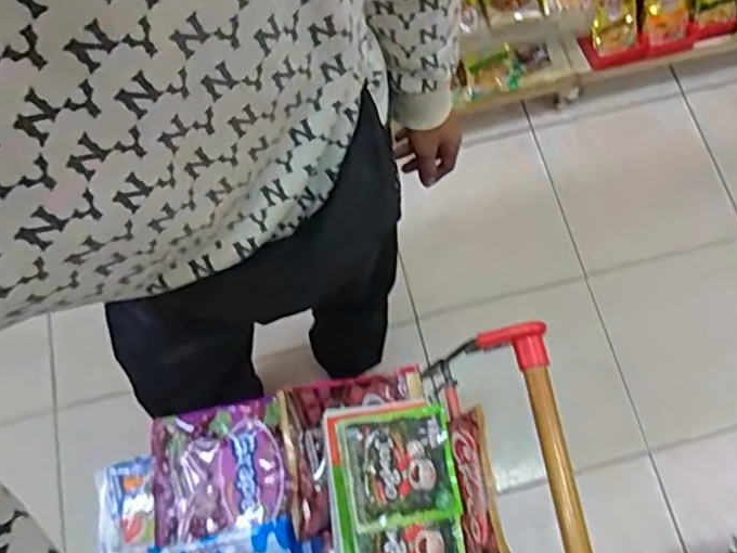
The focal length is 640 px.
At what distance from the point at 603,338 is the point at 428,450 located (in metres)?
0.802

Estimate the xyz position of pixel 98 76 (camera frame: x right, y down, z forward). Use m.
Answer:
(-0.110, -0.082, 0.271)

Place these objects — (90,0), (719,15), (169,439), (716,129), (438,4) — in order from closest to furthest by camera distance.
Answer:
(90,0), (438,4), (169,439), (719,15), (716,129)

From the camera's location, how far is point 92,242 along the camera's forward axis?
0.313 meters

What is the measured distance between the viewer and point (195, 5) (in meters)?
0.287

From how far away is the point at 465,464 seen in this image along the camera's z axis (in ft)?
2.283

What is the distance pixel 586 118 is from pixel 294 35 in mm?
1358

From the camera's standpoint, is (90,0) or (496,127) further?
(496,127)

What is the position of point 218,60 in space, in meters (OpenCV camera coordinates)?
(-0.073, -0.106, 0.318)

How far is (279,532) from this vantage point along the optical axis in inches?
27.99

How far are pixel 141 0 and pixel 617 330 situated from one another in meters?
1.320

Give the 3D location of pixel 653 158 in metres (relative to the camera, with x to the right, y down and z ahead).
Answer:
(0.698, -0.288, 1.517)

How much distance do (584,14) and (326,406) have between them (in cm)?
97.3

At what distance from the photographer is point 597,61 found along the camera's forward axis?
1.429m

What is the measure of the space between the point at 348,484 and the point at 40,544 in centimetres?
42.3

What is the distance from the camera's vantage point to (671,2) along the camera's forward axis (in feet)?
4.419

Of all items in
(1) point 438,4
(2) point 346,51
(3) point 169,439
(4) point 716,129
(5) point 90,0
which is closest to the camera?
(5) point 90,0

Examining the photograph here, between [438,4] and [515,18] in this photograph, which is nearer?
[438,4]

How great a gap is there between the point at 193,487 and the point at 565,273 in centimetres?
97.9

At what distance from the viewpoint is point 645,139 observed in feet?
5.031

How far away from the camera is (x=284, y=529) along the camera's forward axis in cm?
71.1

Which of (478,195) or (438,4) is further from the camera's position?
(478,195)

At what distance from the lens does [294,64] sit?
36.8 cm
